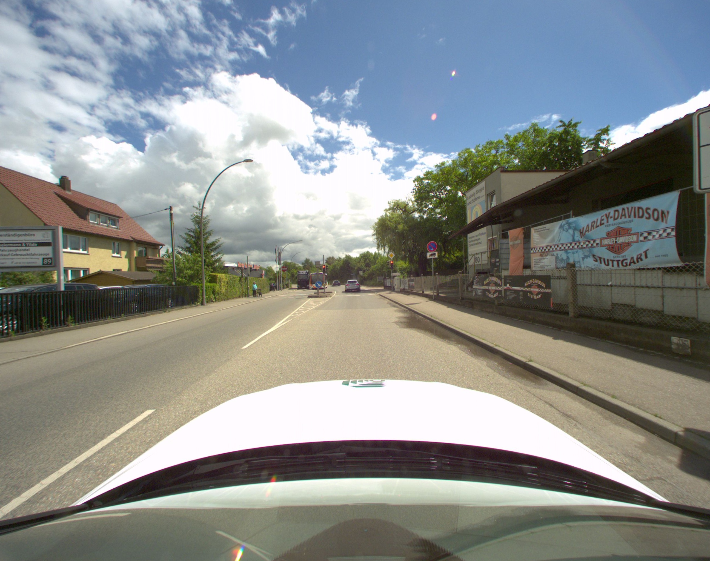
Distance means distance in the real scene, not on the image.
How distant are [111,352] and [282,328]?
4.01 m

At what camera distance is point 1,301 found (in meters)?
7.53

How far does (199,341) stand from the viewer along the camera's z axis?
22.8 feet

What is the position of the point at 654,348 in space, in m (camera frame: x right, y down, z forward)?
(4.89, 1.13, 4.41)

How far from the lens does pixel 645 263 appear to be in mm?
5475

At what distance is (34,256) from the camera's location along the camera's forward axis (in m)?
9.61

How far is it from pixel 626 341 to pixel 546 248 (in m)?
3.95

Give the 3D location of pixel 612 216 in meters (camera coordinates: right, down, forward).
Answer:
(5.77, -1.40, 6.08)

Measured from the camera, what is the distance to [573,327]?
236 inches

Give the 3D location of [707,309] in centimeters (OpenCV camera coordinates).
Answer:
(598, 51, 456)

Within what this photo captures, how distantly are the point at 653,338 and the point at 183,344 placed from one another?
9646mm

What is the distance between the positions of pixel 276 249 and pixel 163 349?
43.2 metres

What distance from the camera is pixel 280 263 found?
5445 centimetres

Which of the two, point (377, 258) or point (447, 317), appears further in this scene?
point (377, 258)

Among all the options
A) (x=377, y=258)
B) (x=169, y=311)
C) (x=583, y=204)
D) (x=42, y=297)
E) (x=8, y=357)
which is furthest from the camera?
(x=377, y=258)

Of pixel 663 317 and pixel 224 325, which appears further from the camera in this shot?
pixel 224 325

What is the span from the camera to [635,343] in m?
4.73

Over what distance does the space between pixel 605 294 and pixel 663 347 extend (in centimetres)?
239

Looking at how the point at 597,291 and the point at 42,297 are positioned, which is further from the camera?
the point at 42,297

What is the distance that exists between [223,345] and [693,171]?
845 centimetres

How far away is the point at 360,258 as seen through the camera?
234 ft

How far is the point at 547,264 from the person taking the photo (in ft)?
26.8

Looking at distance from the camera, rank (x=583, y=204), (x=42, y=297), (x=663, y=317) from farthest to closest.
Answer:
(x=583, y=204) → (x=42, y=297) → (x=663, y=317)
